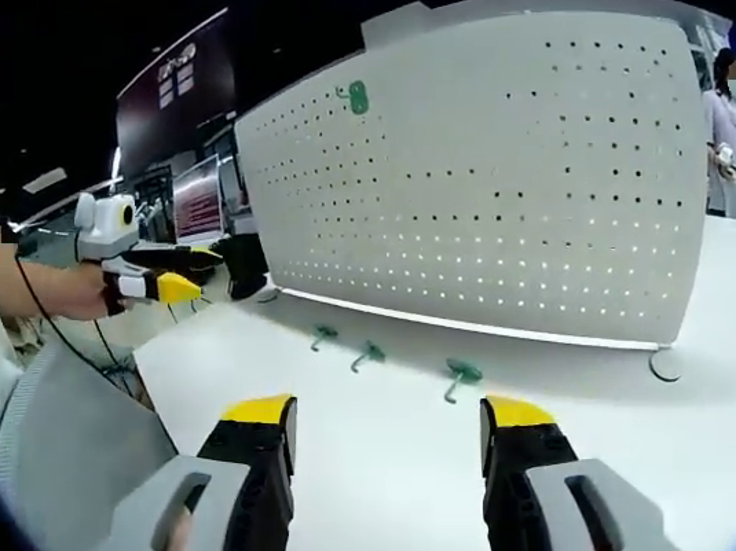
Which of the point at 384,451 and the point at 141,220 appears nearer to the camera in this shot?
the point at 384,451

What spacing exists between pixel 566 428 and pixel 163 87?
44.46 inches

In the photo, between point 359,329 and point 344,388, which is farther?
point 359,329

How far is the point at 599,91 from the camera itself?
16.2 centimetres

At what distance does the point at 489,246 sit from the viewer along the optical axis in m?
0.307

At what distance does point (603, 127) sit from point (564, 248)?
0.439ft

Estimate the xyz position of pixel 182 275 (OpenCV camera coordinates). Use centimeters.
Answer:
(-24.3, 0.2, 32.5)

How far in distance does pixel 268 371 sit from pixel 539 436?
364mm

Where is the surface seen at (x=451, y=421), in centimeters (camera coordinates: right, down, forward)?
(7.8, 13.9, 24.3)

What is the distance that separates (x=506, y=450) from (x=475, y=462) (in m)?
0.179

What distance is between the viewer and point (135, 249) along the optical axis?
0.902 feet

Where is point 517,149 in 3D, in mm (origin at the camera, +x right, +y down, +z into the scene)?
(147, -125, 241)

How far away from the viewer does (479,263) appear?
322 millimetres

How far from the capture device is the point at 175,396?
1.080ft

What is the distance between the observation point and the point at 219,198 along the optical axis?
73.7 centimetres

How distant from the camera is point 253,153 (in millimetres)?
481

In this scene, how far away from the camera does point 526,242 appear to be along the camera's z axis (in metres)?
0.277

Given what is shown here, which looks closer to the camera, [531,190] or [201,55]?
[531,190]

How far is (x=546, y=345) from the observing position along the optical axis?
0.975 ft

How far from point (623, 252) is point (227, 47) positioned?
88.6 cm

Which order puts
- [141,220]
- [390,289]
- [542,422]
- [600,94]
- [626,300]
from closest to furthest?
[542,422] < [600,94] < [626,300] < [390,289] < [141,220]

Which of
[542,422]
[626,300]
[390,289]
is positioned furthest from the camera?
[390,289]

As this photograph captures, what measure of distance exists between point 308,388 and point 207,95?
0.733 metres
